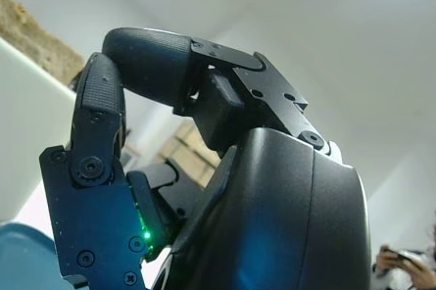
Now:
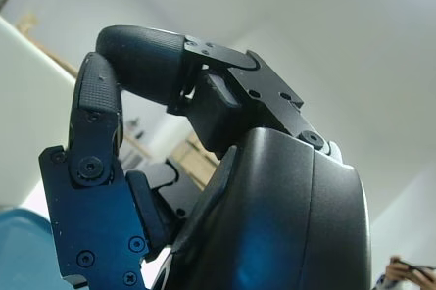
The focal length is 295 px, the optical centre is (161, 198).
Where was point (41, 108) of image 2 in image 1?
[33, 119]
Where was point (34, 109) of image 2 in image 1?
[26, 120]
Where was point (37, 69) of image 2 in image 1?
[27, 79]
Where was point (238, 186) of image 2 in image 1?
on the gripper
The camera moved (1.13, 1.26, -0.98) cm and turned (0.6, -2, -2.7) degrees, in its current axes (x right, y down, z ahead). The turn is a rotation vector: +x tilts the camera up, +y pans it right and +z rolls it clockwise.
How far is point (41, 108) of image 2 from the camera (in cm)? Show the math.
Match in image 1: (33, 119)
Lens distortion: small
With the camera's turn undone = (33, 119) rotated by (-0.6, 2, 2.7) degrees = (49, 118)
Shift in y = 118 - 108 = 10 px
Pixels from centre = 118 - 198 = -80 px
Depth = (focal length * move down - pixels from centre * move ahead) / shift = (295 * 1.26 - (-80) * (-0.98)) / 10 = (371.7 - 78.4) / 10 = 293.3 / 10 = 29.3 cm
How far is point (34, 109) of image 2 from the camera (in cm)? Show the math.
Match in image 1: (26, 120)
Lens distortion: small
With the camera's turn undone = (26, 120) rotated by (-0.6, 2, 2.7) degrees = (42, 119)
Shift in y = 119 - 109 = 10 px
Pixels from centre = 119 - 198 = -79 px
Depth = (focal length * move down - pixels from centre * move ahead) / shift = (295 * 1.26 - (-79) * (-0.98)) / 10 = (371.7 - 77.42) / 10 = 294.28 / 10 = 29.4 cm
